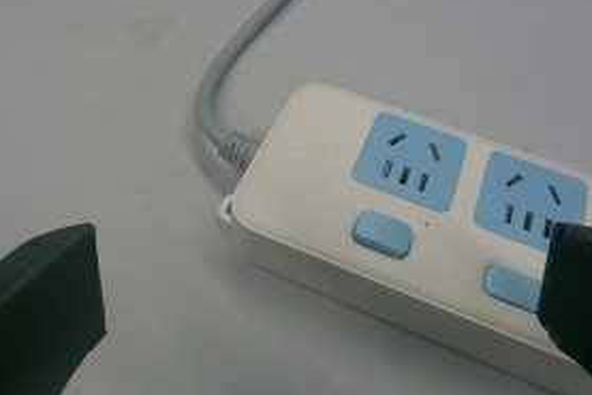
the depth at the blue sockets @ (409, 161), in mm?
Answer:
164 millimetres from the camera.
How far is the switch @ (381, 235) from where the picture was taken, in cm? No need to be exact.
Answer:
It's roughly 15 centimetres from the lens.
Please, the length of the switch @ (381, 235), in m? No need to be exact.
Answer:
Around 0.02 metres, longest side.
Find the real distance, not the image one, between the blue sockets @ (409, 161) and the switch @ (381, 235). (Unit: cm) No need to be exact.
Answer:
Around 3 centimetres, point to point.
